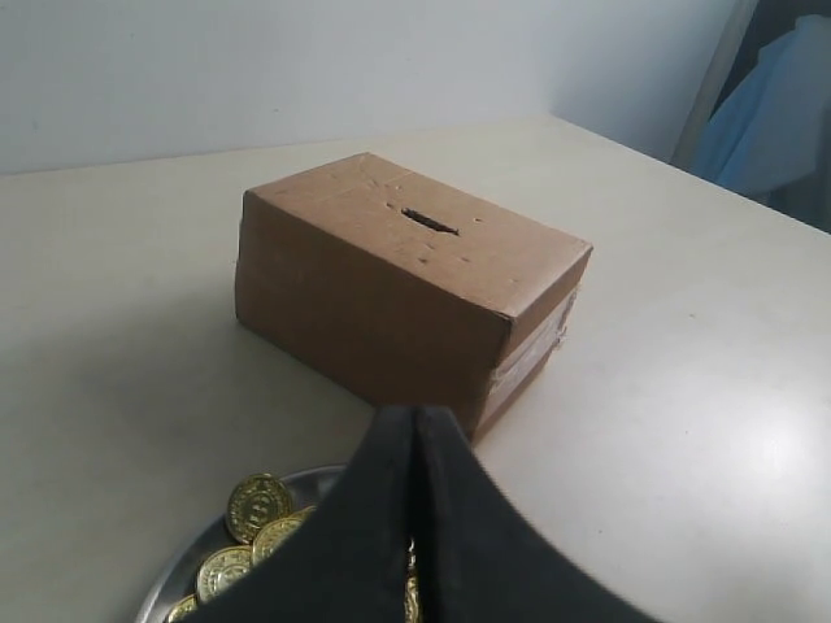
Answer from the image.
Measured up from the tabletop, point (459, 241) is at 4.1 in.
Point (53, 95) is 2.8 in above the tabletop.
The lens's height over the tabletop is 11.2 in.
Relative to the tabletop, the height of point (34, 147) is 0.9 in.
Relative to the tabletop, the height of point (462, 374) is 2.4 in.
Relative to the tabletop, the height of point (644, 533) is 0.0 in.
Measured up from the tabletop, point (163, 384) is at 0.0 in.
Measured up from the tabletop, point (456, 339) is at 3.2 in.
